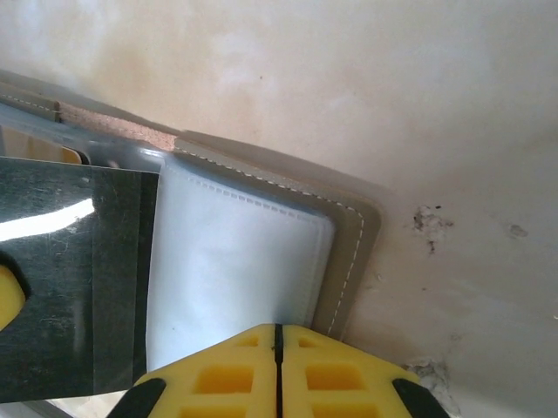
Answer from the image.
viewer distance to the spot at pixel (221,210) ... 3.5 in
range to the spot at pixel (443,335) ... 3.2 in
the spot at pixel (122,69) camera depth ... 3.8 in
more distant: the spot at pixel (173,338) or the spot at pixel (268,353) ... The spot at pixel (173,338)
distance camera to the spot at pixel (198,192) ... 3.6 in
